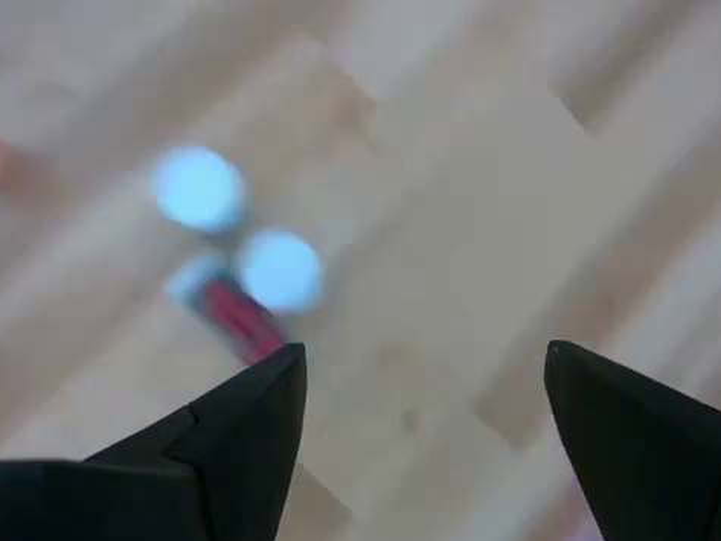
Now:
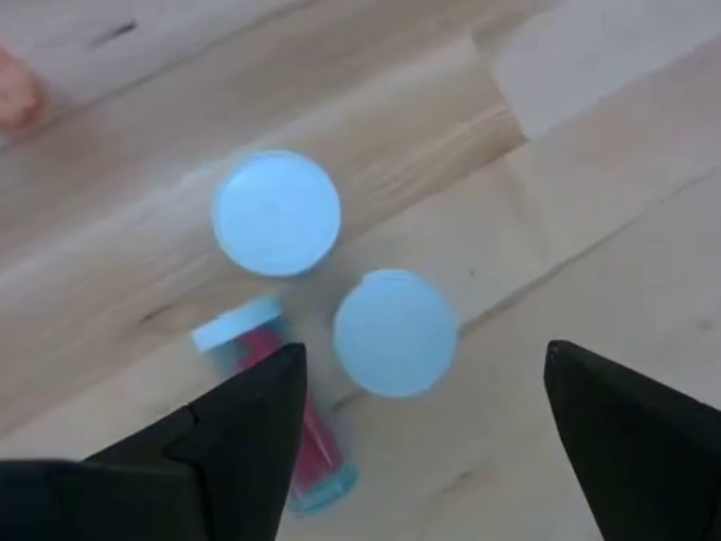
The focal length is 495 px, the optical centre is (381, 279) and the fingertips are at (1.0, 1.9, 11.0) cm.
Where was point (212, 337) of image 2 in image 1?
[180, 284]
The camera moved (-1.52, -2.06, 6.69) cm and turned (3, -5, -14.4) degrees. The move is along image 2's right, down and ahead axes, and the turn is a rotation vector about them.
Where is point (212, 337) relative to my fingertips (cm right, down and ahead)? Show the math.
Same point in image 1: (180, 284)
Lens distortion: small
Corrected for the turn = (180, 284) rotated by (-3, 5, 14.4) degrees = (230, 266)
Shift in y = 266 - 337 = -71 px
Pixels from centre = 266 - 279 = -13 px
Depth = (focal length × move down - pixels from centre × move ahead) / shift = (495 × (-2.06) - (-13) × 6.69) / (-71) = (-1019.7 - (-86.97)) / (-71) = -932.73 / (-71) = 13.1 cm
Right of the camera = (x - centre x) × depth / focal length = (212 - 381) × 13.1 / 495 = -4.5 cm
Down from the camera = (y - centre y) × depth / focal length = (337 - 279) × 13.1 / 495 = 1.5 cm
Offset = (right, down, depth) - fingertips = (-4.5, 1.5, 13.1) - (1.0, 1.9, 11.0) = (-5.5, -0.4, 2.1) cm
Between the fingers? no
